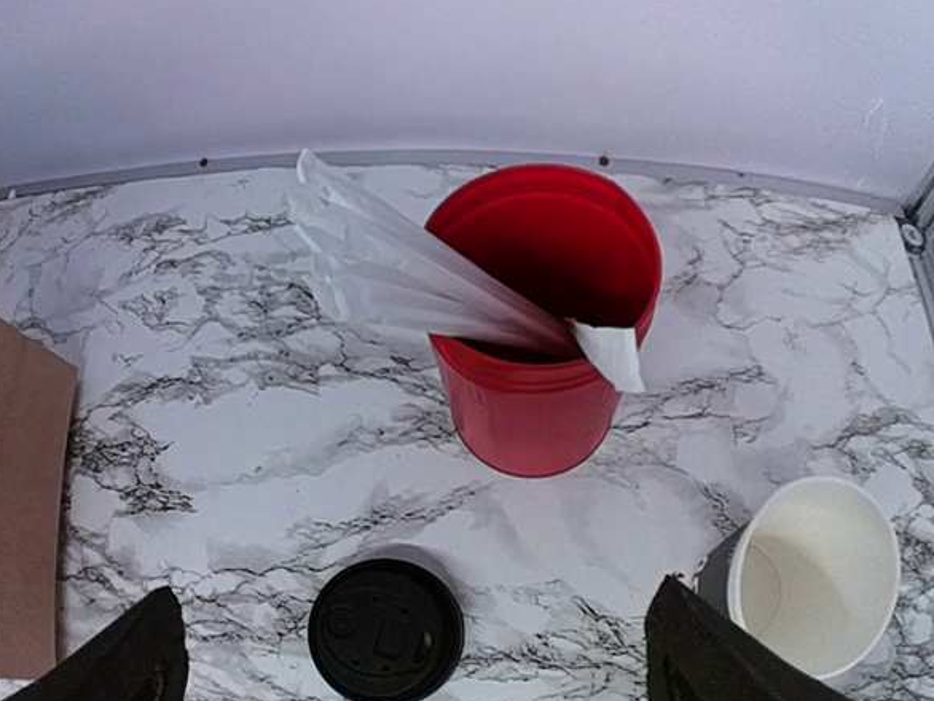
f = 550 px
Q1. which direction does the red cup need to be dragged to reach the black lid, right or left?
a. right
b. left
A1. b

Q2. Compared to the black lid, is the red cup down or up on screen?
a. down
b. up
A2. b

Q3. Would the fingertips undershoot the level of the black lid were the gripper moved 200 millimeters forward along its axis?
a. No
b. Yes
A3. a

